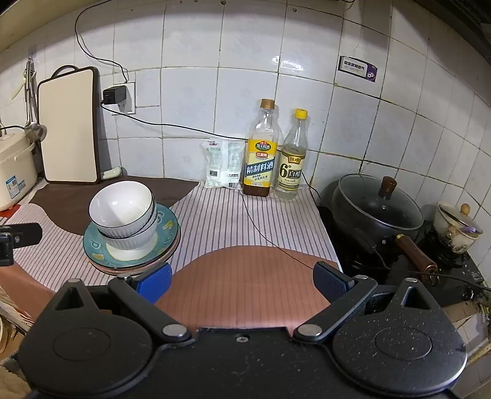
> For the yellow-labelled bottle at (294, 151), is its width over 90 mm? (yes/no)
no
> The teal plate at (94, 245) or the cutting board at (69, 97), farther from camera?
cutting board
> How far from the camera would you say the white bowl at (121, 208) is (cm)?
39.1
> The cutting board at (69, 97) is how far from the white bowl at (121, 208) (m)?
0.470
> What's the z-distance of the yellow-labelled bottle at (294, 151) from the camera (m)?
0.577
